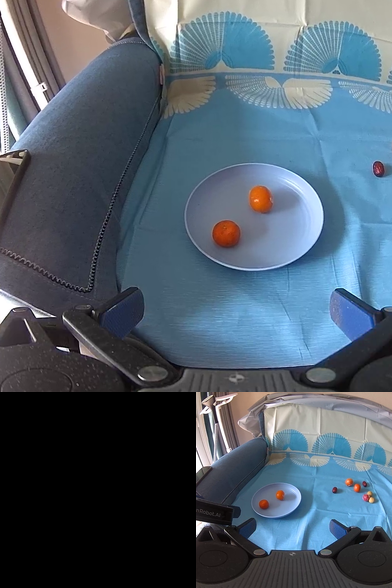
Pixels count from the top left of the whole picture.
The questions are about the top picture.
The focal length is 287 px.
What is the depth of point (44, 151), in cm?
31.7
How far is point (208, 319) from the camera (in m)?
0.335
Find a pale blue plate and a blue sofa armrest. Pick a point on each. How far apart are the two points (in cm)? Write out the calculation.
Pale blue plate: pixel (297, 249), depth ≈ 37.9 cm
Blue sofa armrest: pixel (67, 180), depth ≈ 31.7 cm
Offset in the image plane ≈ 31.3 cm
Depth offset = 37.9 − 31.7 = 6.2 cm
Total distance = √(offset in the image plane² + depth offset²) = √(31.3² + 6.2²) = 31.9 cm
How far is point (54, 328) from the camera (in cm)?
8.2
